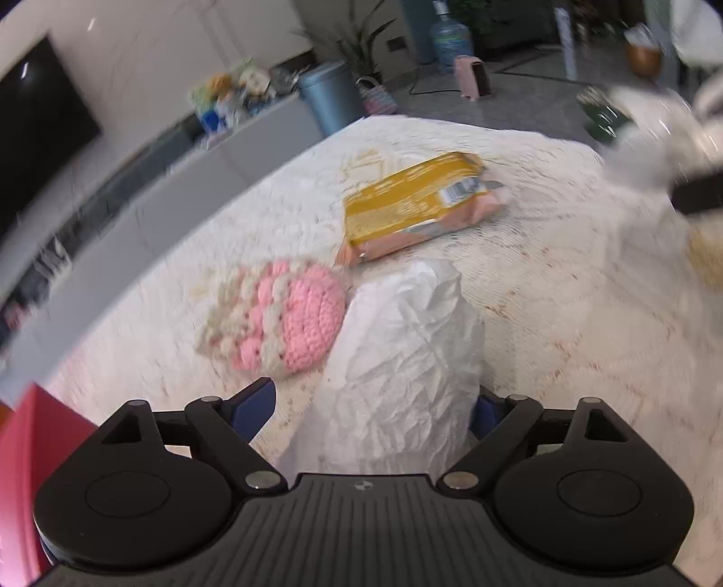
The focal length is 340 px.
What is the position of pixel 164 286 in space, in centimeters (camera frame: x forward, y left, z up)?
(31.2, 20.8, 1.8)

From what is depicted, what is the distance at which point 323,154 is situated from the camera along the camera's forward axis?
0.379 metres

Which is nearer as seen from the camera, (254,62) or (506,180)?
(506,180)

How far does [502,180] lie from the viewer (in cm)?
23.1

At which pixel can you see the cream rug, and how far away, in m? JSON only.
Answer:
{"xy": [564, 294], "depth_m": 0.156}

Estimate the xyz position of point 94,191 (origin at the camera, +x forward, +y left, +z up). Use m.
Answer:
(1.165, 1.273, 0.532)

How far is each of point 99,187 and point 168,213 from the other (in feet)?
1.480

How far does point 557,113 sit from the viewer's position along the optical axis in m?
1.052

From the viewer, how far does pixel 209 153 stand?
4.063ft

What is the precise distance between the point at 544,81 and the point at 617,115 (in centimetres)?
188.8

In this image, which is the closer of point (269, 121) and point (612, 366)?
point (612, 366)

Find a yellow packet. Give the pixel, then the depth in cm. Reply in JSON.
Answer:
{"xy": [416, 203], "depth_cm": 21.2}

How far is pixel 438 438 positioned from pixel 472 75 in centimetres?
164.3

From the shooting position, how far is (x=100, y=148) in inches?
42.77

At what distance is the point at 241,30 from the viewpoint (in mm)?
1177

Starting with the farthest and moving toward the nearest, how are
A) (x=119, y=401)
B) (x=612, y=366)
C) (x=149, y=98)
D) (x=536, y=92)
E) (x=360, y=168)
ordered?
1. (x=536, y=92)
2. (x=149, y=98)
3. (x=360, y=168)
4. (x=119, y=401)
5. (x=612, y=366)

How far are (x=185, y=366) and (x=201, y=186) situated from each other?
133.2 cm

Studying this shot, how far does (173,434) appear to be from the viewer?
7.5 centimetres

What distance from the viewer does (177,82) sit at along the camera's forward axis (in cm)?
115.8
